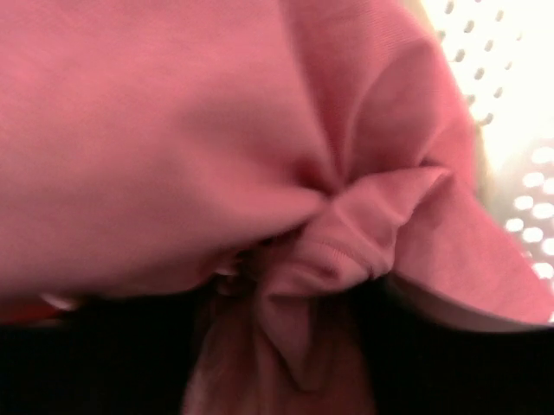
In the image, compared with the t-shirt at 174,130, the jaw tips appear lower.
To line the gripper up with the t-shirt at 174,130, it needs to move 0.024 m to the left.
